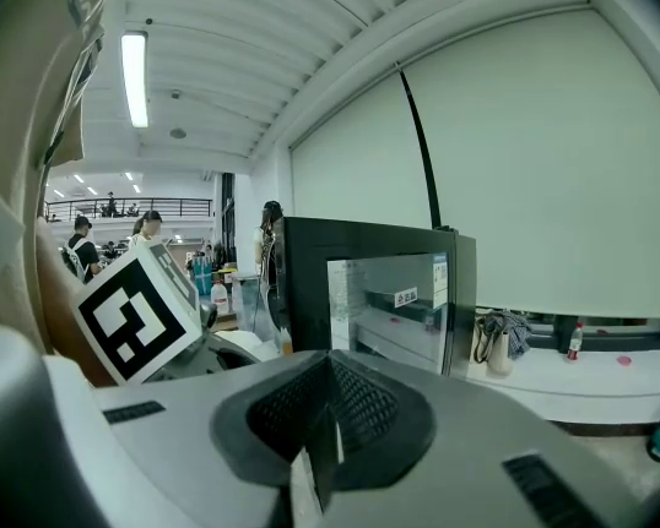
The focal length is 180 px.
For this image, determine the depth of the spot at (x=347, y=158). Tell me briefly. The spot at (x=347, y=158) sits about 1.63 m away.
For this image, determine the depth of the spot at (x=237, y=237). Tell me briefly. The spot at (x=237, y=237) sits about 4.00 m away.
For this image, determine the depth of the spot at (x=306, y=123). Tell me briefly. The spot at (x=306, y=123) sits about 1.94 m away.
For this image, determine the depth of the spot at (x=285, y=165). Tell me briefly. The spot at (x=285, y=165) sits about 2.38 m away.
For this image, determine the depth of the spot at (x=306, y=96). Tell me briefly. The spot at (x=306, y=96) sits about 1.64 m away.
For this image, determine the depth of the spot at (x=205, y=226). Tell me briefly. The spot at (x=205, y=226) sits about 6.34 m away.
The spot at (x=442, y=112) — depth? Tell me briefly. Close to 0.94 m.
